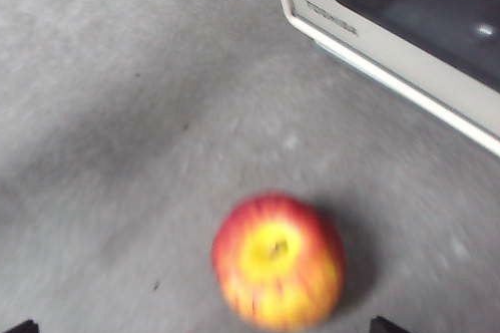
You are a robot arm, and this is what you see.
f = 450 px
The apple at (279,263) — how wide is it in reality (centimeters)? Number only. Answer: 7.2
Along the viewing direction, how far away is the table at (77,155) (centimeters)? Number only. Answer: 37.8
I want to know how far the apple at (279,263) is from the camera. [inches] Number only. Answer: 9.0
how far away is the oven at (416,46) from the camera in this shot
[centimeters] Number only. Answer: 23.5
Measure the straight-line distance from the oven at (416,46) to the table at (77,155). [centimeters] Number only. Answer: 26.1
